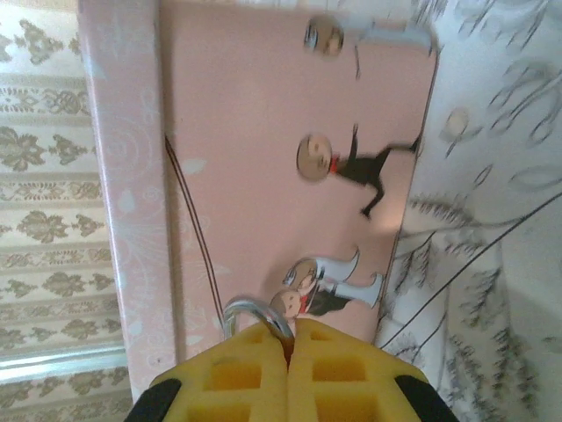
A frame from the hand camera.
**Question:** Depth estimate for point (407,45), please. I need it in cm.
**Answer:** 8.8 centimetres

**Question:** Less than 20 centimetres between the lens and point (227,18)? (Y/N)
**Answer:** Y

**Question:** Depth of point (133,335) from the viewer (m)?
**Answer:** 0.095 metres

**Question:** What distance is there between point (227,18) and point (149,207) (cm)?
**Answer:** 4.7 centimetres

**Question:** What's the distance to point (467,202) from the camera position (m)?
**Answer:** 0.084 metres

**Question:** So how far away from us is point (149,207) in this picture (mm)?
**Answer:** 82 millimetres

